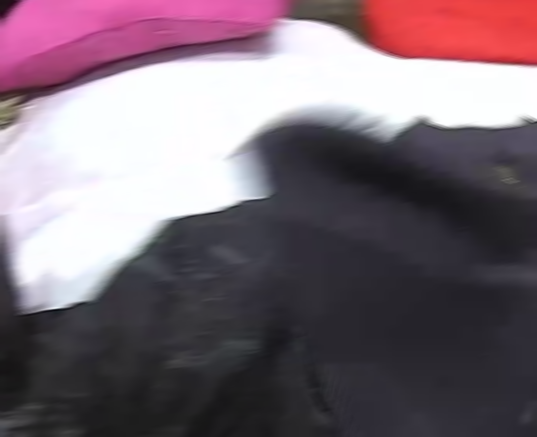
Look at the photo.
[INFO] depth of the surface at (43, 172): 20.6in
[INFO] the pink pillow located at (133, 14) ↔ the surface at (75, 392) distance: 15.2in
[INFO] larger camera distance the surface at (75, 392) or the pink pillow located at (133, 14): the pink pillow located at (133, 14)
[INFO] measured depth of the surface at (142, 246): 11.6in
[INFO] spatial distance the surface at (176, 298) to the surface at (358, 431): 4.9in
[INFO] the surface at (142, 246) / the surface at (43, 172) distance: 12.1in
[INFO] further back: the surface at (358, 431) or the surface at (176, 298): the surface at (176, 298)
